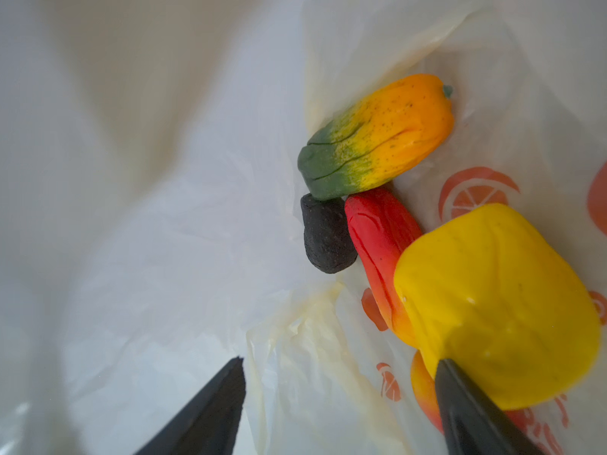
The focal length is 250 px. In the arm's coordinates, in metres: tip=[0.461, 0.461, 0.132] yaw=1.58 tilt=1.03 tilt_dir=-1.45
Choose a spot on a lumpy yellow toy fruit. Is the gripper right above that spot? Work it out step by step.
Lumpy yellow toy fruit: at (497, 300)
Where the gripper would land: (410, 326)
Offset right in the picture ~ 0.021 m
Offset up in the picture ~ 0.025 m
Picture right, in the arm's axes = (cos(yaw), sin(yaw)) = (cos(1.58), sin(1.58)) = (-0.009, 1.000)
Picture up, in the arm's axes = (-sin(yaw), cos(yaw)) = (-1.000, -0.009)
Move = offset right * picture right + offset up * picture up = 0.021 * (-0.009, 1.000) + 0.025 * (-1.000, -0.009) = (-0.025, 0.021) m
New position = tip + move = (0.461, 0.461) + (-0.025, 0.021) = (0.436, 0.482) m
Length of the move = sqrt((-0.025)**2 + 0.021**2) = 0.033 m
Lined up (within 0.02 m)? 0.033 >= 0.02, so no
